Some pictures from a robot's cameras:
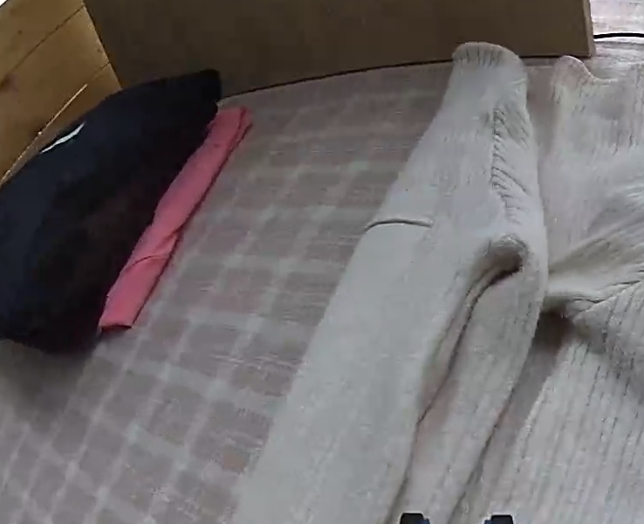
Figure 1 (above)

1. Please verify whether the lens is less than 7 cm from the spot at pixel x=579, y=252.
No
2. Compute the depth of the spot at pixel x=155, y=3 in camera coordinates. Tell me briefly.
Depth: 48.5 cm.
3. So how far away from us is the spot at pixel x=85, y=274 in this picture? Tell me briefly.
About 32.9 cm.
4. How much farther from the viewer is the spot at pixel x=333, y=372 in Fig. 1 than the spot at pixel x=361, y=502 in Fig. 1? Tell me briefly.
Estimated 3.9 cm.
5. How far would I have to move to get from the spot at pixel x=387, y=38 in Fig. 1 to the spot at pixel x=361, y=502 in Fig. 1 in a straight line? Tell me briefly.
I get 35.7 cm.
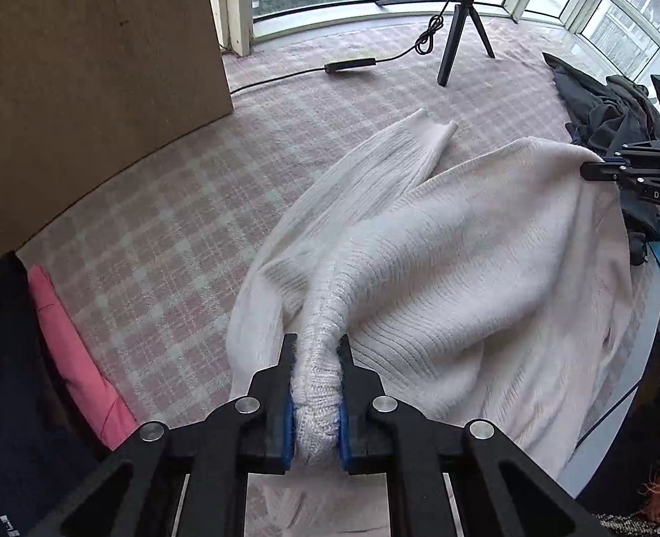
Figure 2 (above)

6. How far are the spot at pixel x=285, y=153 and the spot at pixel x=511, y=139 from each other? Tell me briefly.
About 34.0 cm.
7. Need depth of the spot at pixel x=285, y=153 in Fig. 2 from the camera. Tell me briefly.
It's about 32.0 cm away.
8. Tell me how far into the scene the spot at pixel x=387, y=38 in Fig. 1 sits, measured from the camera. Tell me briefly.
40.2 cm, roughly.
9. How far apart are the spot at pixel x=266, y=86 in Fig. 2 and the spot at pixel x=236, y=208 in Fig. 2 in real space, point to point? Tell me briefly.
roughly 19.2 cm
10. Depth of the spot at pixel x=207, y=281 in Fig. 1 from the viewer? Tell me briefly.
I'd say 30.5 cm.
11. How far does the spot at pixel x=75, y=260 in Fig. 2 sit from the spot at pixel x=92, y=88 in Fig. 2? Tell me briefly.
approx 17.8 cm
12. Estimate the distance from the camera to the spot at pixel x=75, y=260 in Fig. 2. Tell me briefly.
Roughly 24.9 cm from the viewpoint.
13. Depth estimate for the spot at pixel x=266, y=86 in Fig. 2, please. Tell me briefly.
35.6 cm.
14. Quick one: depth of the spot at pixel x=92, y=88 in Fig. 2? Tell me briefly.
Somewhere near 19.2 cm.
